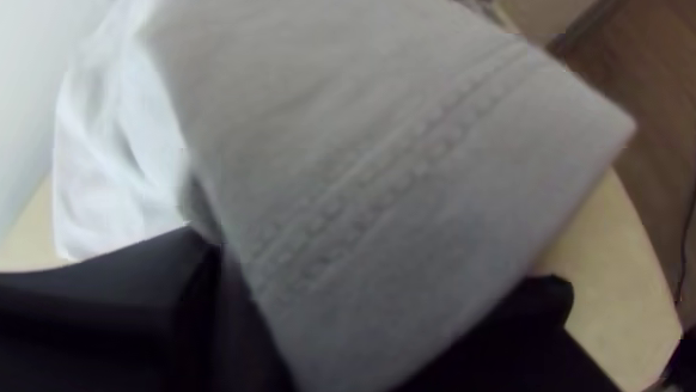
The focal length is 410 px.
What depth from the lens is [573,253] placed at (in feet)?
0.424

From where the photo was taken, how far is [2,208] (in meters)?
0.406

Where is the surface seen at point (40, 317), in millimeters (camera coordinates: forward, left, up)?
(33, 31, -15)

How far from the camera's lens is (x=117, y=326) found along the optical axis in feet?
0.116

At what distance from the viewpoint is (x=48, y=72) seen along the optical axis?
0.276 m

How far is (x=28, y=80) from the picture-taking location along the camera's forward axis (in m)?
0.270

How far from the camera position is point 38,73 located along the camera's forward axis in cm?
27.0

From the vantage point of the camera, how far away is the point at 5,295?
1.26 inches

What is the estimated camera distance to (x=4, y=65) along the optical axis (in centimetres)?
24.2

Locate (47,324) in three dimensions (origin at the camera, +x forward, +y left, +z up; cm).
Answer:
(3.3, 3.0, -1.5)

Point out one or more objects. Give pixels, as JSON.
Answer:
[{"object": "cloth", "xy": [367, 117]}]
